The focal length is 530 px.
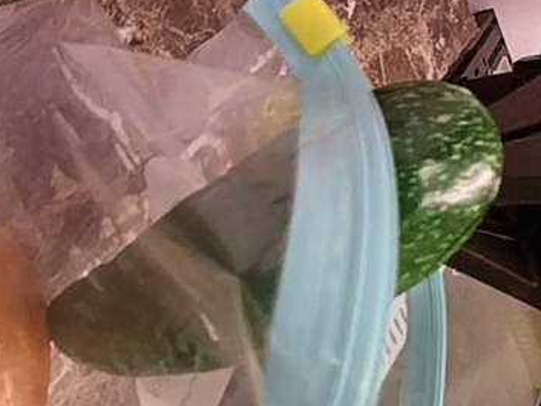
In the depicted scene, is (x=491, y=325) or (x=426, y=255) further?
(x=491, y=325)

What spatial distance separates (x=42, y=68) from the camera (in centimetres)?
21.2

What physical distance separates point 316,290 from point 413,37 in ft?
1.380

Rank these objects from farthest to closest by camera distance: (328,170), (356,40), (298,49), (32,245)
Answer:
(356,40) > (32,245) > (298,49) > (328,170)

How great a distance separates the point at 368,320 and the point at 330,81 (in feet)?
0.157

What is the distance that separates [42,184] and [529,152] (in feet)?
0.606

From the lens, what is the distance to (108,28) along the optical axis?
0.236 m

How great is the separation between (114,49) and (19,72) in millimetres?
51

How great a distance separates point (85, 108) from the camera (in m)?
0.226

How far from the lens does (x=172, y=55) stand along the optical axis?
0.862ft

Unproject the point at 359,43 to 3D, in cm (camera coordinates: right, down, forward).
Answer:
(6.7, -12.1, 38.4)

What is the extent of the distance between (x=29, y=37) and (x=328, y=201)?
7.27 inches

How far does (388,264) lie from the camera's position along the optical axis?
0.263 ft

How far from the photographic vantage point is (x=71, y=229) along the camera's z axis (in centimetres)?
21.6

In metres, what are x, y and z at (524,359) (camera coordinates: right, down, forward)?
(0.328, 0.205, 0.607)

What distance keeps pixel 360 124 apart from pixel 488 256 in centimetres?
7.3

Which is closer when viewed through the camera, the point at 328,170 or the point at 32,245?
the point at 328,170

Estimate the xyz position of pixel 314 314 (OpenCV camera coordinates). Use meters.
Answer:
(0.007, 0.017, 0.080)

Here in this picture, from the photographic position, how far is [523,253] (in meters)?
0.143

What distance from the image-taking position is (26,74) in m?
0.207

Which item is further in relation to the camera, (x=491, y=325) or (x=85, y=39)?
(x=491, y=325)

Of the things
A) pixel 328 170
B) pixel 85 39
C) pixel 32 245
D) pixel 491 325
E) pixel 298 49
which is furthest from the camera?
pixel 491 325

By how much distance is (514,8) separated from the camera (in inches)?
23.88
